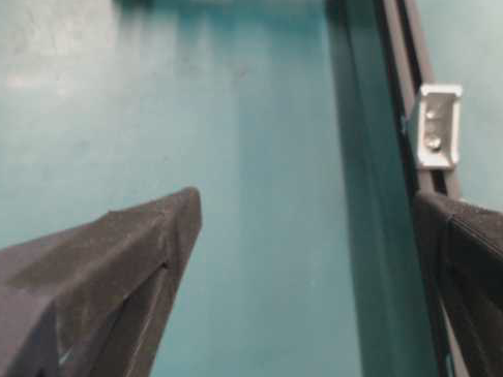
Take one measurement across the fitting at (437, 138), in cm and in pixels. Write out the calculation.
Actual size ≈ 3.9 cm
Edges: (436, 169), (440, 83)
Size in the image = sqrt((440 - 436)^2 + (169 - 83)^2) = 86 px
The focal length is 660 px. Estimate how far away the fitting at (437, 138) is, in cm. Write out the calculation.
Distance from the camera = focal length * actual size / size in the image = 660 * 3.9 / 86 = 29.9 cm
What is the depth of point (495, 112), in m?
0.384
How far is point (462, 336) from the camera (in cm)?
13.2
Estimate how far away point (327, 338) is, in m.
0.284
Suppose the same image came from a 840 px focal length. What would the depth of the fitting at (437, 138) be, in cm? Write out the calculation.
Distance from the camera = focal length * actual size / size in the image = 840 * 3.9 / 86 = 38.1 cm
